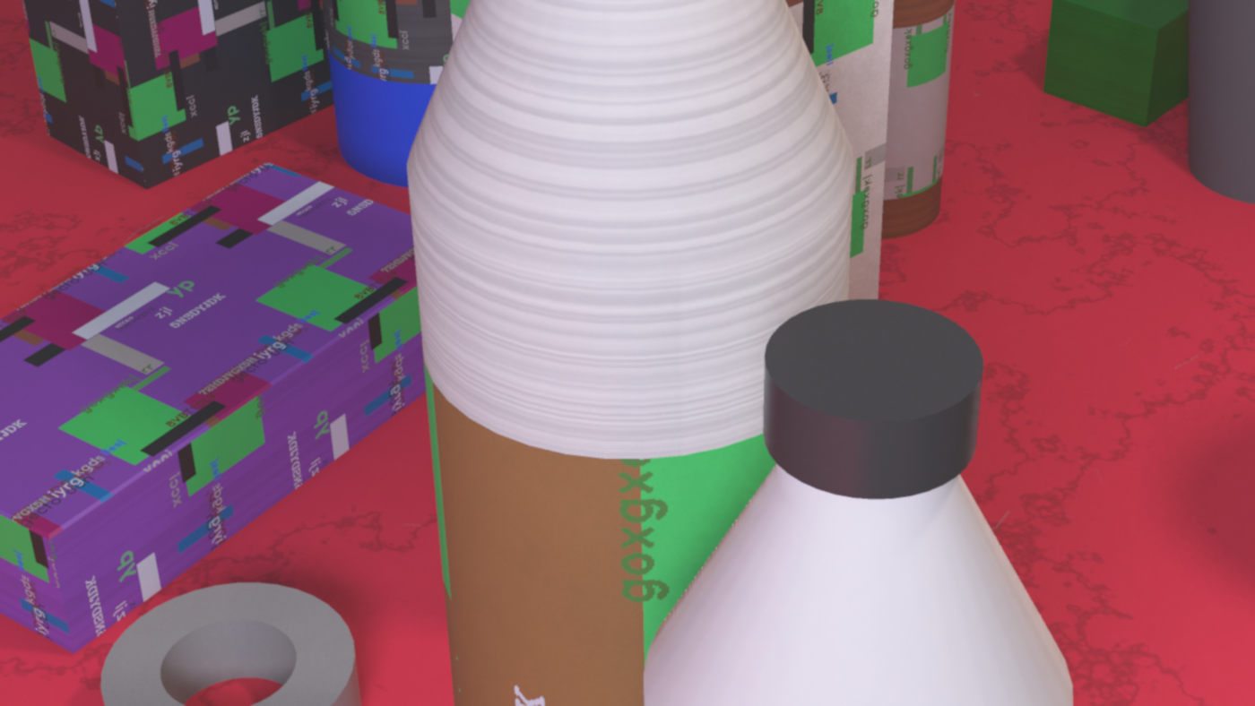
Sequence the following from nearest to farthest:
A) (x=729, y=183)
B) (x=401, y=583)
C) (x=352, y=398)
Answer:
(x=729, y=183) < (x=401, y=583) < (x=352, y=398)

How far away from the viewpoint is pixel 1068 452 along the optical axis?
604 mm

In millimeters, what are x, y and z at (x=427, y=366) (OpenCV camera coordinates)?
(-35, 2, 380)

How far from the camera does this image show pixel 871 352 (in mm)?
298

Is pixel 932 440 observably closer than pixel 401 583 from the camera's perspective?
Yes

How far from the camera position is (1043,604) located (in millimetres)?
552

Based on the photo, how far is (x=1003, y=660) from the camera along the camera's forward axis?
1.014 feet

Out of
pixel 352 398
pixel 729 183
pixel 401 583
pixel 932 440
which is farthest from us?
pixel 352 398

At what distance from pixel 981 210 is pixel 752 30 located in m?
0.389

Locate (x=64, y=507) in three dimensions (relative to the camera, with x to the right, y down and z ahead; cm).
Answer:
(-13.8, 3.8, 53.1)

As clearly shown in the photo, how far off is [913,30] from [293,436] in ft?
0.747

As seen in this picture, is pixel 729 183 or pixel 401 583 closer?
pixel 729 183

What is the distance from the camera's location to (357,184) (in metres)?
0.739

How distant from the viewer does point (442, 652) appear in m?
0.541

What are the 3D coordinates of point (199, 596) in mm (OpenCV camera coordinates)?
(-105, 60, 532)

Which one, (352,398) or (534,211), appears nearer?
(534,211)

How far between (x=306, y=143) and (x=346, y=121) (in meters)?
0.031

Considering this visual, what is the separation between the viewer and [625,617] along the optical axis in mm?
377

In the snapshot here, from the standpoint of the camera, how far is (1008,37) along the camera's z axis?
822mm

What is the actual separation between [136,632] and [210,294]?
4.84 inches

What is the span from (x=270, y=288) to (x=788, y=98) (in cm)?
29.7

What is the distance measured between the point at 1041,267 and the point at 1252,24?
100 millimetres

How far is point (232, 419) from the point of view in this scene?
56.5 cm
